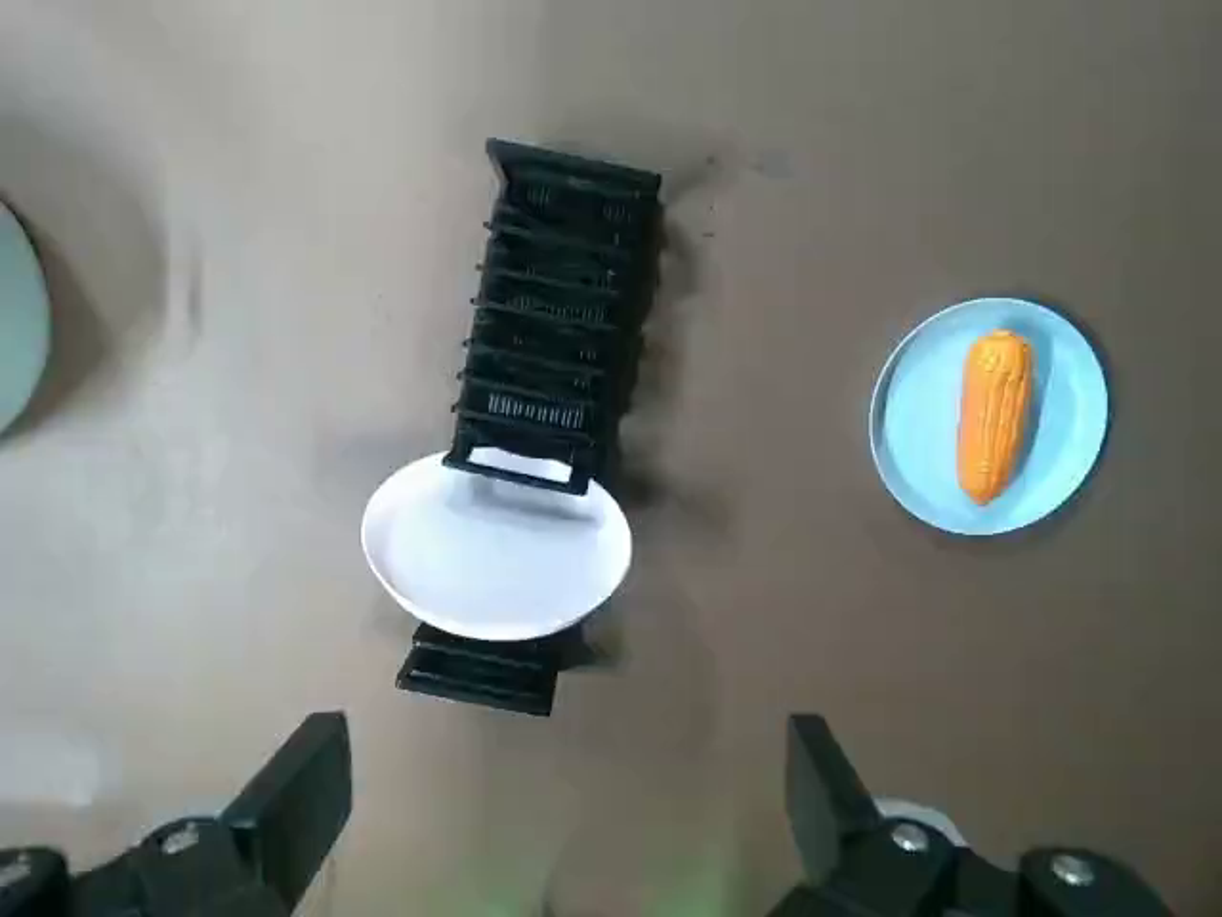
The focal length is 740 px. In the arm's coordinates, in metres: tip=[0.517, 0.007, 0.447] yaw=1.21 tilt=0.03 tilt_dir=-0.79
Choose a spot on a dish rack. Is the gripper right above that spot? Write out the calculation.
Dish rack: pixel (554, 325)
Where the gripper would land: (612, 448)
Gap right in the picture: about -0.041 m
Gap up in the picture: about 0.097 m
Picture right, in the arm's axes = (cos(yaw), sin(yaw)) = (cos(1.21), sin(1.21)) = (0.353, 0.936)
Picture up, in the arm's axes = (-sin(yaw), cos(yaw)) = (-0.936, 0.353)
Move = gap right * picture right + gap up * picture up = -0.041 * (0.353, 0.936) + 0.097 * (-0.936, 0.353) = (-0.105, -0.004) m
New position = tip + move = (0.517, 0.007) + (-0.105, -0.004) = (0.412, 0.003) m
Length of the move = sqrt((-0.105)^2 + (-0.004)^2) = 0.105 m
Lined up (within 0.02 m)? 0.105 >= 0.02, so no
